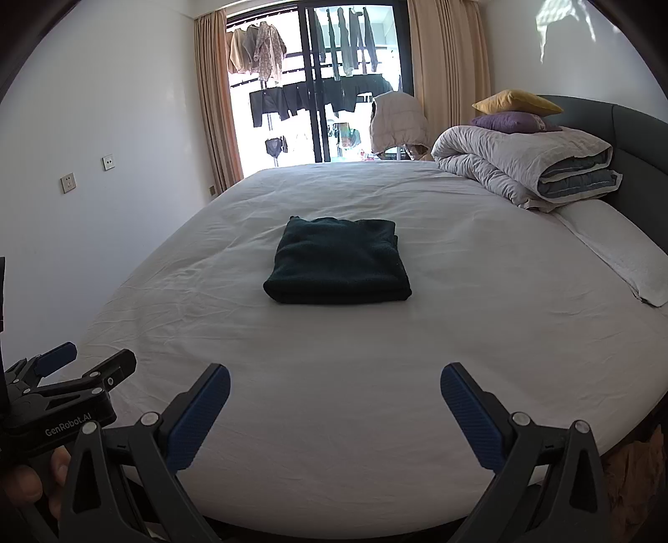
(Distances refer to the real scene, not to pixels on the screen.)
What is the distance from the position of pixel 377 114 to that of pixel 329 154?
0.812 meters

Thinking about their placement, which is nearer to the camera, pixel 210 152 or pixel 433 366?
pixel 433 366

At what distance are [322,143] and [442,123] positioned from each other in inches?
52.31

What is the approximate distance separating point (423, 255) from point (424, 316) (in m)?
0.200

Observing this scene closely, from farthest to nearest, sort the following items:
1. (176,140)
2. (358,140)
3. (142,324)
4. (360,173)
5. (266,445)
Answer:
(358,140)
(176,140)
(360,173)
(142,324)
(266,445)

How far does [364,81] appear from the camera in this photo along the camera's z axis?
243.8 cm

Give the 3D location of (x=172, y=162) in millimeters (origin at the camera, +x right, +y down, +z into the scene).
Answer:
(-1309, -1017, 1548)

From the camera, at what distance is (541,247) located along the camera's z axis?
21.65 inches

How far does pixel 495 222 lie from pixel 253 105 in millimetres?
3738

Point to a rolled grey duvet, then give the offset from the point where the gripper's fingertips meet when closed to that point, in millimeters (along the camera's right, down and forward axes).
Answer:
(526, 167), offset (735, -506, 563)

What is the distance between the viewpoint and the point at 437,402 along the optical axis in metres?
0.267

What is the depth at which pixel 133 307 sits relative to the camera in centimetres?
44.2

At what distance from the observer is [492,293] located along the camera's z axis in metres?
0.418

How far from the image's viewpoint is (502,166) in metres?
0.843

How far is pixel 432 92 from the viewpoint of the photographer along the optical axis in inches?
73.43

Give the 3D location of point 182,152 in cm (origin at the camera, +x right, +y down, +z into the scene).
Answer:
(-129.9, -116.4, 165.0)

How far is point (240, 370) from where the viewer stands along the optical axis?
1.062 feet

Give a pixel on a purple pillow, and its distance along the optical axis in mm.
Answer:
(509, 122), 805 mm

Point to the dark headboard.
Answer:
(635, 142)

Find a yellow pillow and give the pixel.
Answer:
(516,102)

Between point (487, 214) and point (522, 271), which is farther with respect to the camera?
point (487, 214)

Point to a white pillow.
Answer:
(618,251)
